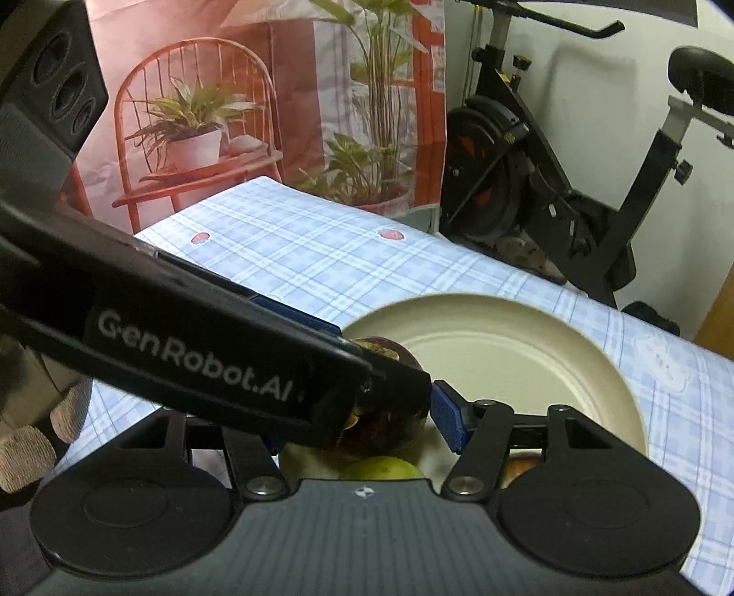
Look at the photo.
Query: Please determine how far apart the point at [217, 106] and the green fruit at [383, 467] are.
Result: 82.7 cm
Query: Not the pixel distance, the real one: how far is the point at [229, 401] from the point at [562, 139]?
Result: 124.5 cm
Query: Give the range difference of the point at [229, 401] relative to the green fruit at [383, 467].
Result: -4.7 cm
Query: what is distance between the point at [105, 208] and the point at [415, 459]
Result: 89.3 cm
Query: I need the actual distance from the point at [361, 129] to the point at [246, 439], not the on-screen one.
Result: 91.1 cm
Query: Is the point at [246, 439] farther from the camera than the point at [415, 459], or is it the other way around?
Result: The point at [415, 459]
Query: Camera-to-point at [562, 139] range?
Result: 91.9 cm
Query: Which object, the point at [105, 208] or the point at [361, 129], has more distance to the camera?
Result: The point at [361, 129]
